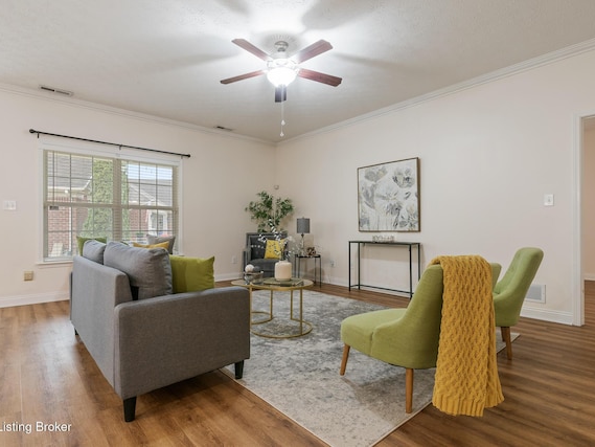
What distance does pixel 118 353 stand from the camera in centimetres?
167

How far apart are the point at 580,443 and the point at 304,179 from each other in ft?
17.5

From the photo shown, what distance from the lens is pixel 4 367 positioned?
92.7 inches

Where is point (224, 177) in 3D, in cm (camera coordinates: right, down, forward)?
(-140, -88, 629)

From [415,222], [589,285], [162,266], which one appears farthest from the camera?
[589,285]

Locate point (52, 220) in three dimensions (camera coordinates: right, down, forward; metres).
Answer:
(-3.41, -0.04, 4.55)

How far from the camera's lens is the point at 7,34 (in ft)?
9.92

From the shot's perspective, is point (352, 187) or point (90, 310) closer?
point (90, 310)

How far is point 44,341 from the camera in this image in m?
2.90

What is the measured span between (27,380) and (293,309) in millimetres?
2571

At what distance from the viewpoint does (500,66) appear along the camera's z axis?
3.82 m

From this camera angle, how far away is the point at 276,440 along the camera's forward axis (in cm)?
160

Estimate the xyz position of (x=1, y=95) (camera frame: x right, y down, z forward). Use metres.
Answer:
(-3.76, -1.62, 4.12)

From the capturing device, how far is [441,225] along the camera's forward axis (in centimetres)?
452

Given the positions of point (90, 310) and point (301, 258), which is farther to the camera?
point (301, 258)

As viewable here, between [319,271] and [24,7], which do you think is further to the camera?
[319,271]

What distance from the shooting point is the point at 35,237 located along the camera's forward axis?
438 centimetres

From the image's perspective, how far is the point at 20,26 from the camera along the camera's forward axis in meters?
2.92

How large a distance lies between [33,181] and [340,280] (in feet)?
15.7

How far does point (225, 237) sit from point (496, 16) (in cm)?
502

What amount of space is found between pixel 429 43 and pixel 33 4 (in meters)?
3.48

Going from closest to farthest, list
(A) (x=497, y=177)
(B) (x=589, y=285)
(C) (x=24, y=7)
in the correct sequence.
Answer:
(C) (x=24, y=7)
(A) (x=497, y=177)
(B) (x=589, y=285)

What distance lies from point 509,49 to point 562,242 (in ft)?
6.75
